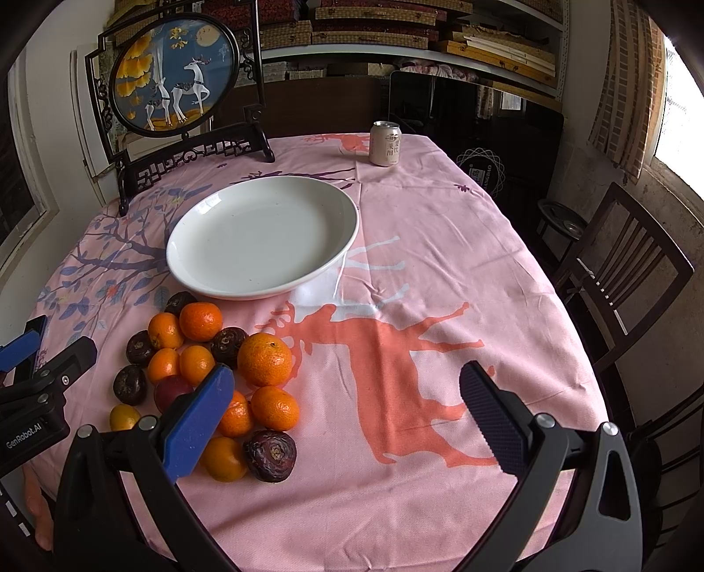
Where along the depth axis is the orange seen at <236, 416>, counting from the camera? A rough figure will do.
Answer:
About 7 in
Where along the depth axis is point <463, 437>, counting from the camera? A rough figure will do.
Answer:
About 7 in
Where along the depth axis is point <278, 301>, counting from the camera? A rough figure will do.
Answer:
About 11 in
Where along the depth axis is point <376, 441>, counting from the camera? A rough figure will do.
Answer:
About 7 in
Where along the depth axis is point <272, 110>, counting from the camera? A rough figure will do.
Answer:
About 40 in
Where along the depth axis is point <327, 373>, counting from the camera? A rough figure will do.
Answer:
About 9 in
